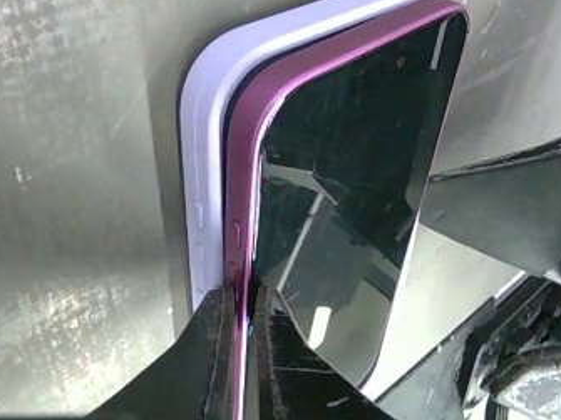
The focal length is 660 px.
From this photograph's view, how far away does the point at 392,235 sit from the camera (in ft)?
0.587

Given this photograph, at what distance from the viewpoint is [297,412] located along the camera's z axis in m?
0.079

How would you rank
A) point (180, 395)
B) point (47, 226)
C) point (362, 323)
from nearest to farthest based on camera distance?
point (180, 395) < point (47, 226) < point (362, 323)

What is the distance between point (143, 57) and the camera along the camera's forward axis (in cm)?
11.7

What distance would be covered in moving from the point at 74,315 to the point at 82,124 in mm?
43

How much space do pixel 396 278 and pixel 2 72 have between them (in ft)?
0.430

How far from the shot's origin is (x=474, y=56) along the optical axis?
8.20 inches

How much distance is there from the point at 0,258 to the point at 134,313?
0.132 feet

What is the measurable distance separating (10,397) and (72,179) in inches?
1.96

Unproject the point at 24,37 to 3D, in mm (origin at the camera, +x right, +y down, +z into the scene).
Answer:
(-39, -26, 98)

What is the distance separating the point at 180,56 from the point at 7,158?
37 millimetres

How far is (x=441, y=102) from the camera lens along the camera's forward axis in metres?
0.161

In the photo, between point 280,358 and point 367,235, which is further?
point 367,235

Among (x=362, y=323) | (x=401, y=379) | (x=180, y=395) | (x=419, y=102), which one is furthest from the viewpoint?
(x=401, y=379)

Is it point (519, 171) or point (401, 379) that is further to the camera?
point (401, 379)

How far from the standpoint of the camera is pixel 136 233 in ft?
0.445

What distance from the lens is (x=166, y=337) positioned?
0.161m

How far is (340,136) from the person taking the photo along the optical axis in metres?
0.137

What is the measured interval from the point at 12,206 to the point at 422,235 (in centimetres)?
16.7

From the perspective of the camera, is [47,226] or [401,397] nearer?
[47,226]

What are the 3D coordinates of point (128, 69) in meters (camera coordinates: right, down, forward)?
(-0.027, -0.025, 0.115)

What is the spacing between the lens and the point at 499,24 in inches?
8.27

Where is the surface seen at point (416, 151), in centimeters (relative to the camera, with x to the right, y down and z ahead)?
(3.3, -1.4, 16.4)
